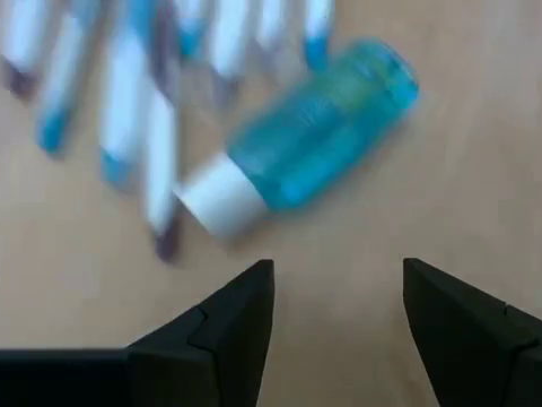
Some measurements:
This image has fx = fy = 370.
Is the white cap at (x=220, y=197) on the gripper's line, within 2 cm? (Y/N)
N.
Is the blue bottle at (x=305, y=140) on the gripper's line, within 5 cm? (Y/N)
Y.
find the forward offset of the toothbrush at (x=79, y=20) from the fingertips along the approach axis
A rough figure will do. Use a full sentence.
Looking down the gripper's axis, the fingertips are behind the toothbrush at (x=79, y=20) by 8 cm.
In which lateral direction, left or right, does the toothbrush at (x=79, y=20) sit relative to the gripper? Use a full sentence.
Horizontally, the toothbrush at (x=79, y=20) is offset from the gripper to the left.
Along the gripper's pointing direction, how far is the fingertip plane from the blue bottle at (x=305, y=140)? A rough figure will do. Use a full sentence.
Projected onto the approach axis, the distance from the fingertips to the blue bottle at (x=305, y=140) comes to 3 cm.
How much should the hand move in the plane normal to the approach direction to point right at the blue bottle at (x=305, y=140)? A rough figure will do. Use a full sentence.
The sideways and vertical offset from the gripper's axis to the blue bottle at (x=305, y=140) is 1 cm left and 3 cm up.
